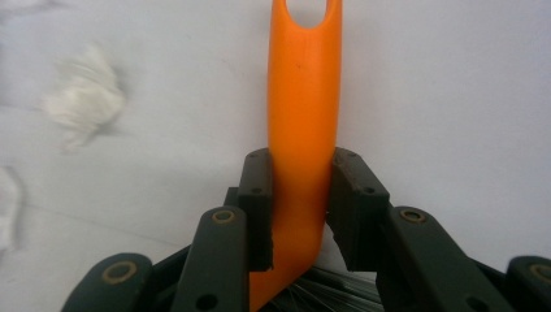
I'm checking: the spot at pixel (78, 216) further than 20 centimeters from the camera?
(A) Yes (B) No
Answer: (B)
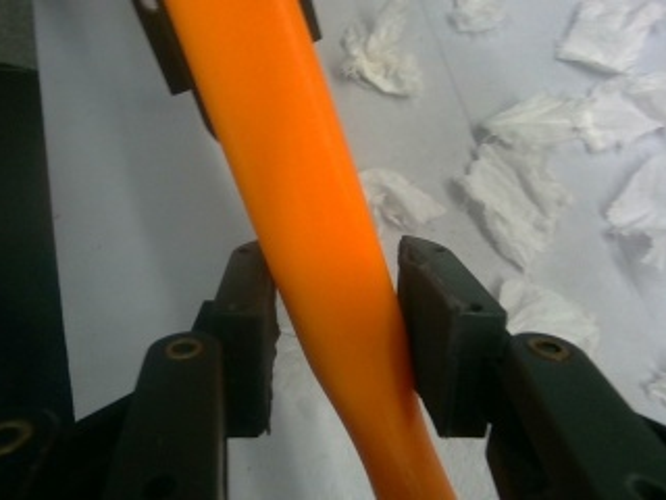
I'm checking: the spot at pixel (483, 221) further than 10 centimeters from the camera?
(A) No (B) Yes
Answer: (B)
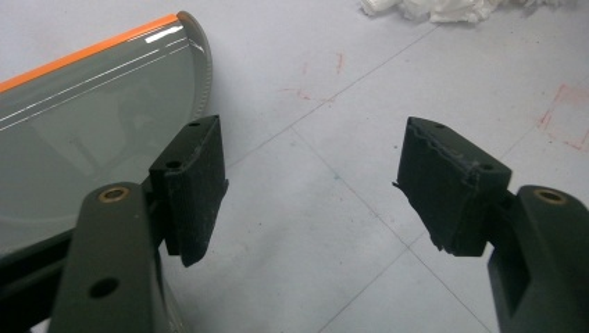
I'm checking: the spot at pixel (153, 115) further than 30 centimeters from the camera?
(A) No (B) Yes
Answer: (A)
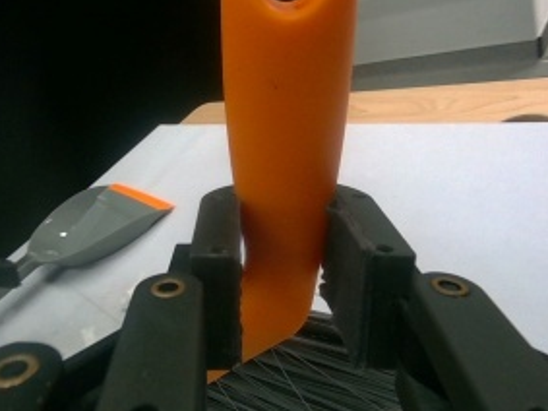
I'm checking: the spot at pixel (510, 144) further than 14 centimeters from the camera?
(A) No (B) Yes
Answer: (B)
